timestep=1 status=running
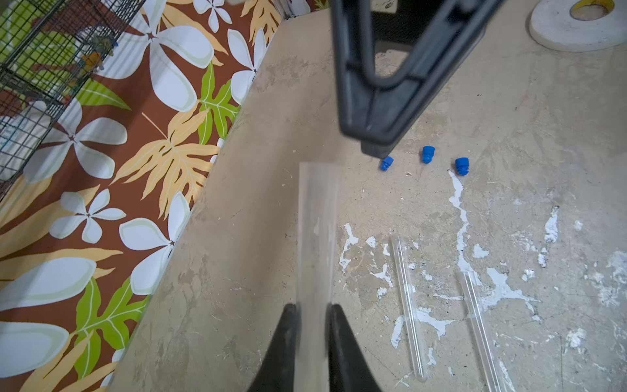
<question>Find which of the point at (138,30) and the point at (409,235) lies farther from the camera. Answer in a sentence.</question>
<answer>I think the point at (138,30).</answer>
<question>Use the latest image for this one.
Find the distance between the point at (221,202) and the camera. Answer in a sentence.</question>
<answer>Its depth is about 490 millimeters.</answer>
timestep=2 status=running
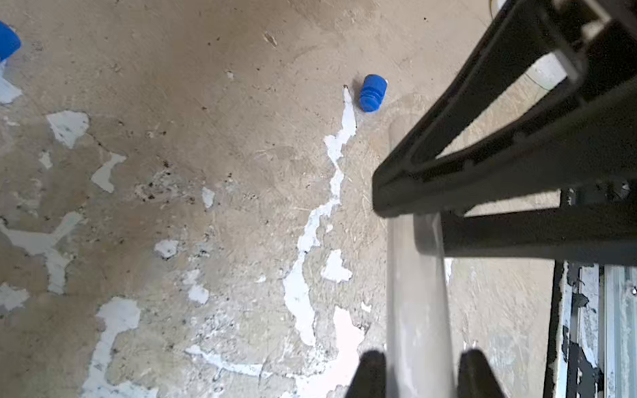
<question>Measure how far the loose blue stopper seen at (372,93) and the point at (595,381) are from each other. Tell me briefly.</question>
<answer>Close to 240 millimeters.</answer>
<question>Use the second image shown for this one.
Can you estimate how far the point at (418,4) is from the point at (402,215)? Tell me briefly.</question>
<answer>Somewhere around 295 millimeters.</answer>
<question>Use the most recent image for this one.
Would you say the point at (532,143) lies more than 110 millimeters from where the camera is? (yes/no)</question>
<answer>No.</answer>
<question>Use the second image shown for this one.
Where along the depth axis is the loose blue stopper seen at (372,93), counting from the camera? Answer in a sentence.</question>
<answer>That's 283 millimeters.</answer>
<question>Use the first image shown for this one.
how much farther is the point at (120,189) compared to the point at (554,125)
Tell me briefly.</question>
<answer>154 millimeters more distance.</answer>
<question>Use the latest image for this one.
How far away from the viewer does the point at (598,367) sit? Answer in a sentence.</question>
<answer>The point at (598,367) sits about 310 millimeters away.</answer>
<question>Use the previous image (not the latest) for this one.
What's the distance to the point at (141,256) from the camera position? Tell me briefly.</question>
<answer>Approximately 483 millimeters.</answer>
